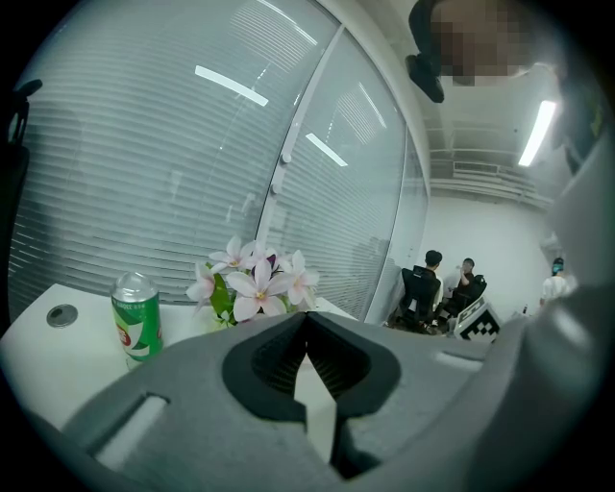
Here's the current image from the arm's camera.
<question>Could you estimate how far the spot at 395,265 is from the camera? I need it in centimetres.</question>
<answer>About 146.2 cm.</answer>
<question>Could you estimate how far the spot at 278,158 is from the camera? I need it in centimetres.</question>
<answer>About 38.6 cm.</answer>
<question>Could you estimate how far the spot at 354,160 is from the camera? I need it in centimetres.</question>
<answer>About 61.5 cm.</answer>
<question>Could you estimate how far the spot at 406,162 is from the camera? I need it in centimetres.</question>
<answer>About 115.9 cm.</answer>
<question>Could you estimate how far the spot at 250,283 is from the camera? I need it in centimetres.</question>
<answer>About 13.9 cm.</answer>
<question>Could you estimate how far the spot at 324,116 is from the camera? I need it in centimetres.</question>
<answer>About 44.9 cm.</answer>
